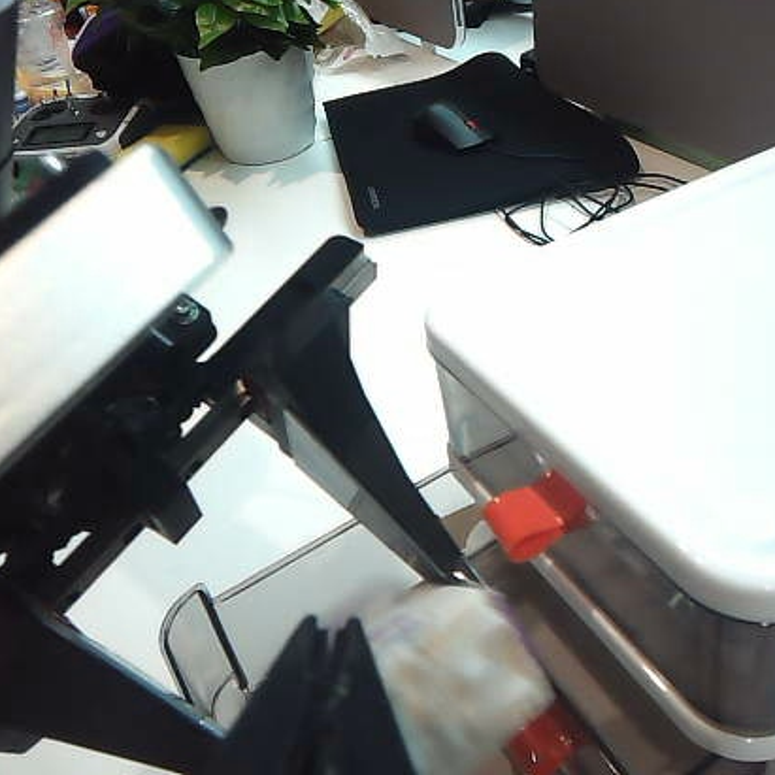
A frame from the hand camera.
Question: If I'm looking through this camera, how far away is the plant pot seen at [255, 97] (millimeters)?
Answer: 941 mm.

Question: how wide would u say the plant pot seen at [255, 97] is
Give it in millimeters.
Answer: 125 mm.

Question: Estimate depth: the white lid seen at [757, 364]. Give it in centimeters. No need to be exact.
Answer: 21 cm.

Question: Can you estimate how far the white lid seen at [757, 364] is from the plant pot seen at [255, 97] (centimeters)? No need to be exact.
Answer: 82 cm.

